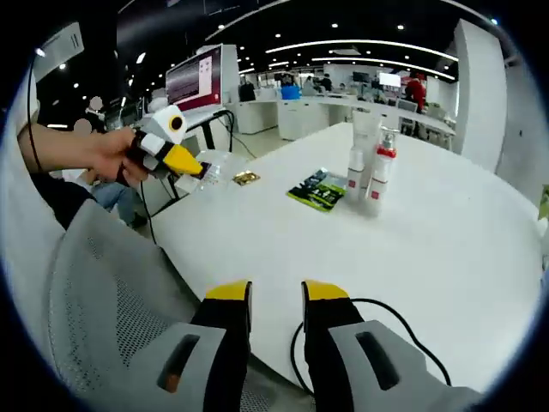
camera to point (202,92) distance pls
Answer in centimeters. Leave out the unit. 50.1
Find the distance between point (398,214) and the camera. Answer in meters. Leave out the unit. 0.315
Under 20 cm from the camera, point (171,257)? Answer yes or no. no
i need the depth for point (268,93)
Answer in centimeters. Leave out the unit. 296.3
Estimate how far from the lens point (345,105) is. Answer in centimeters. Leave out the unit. 217.0
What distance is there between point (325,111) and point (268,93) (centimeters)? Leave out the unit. 116.9
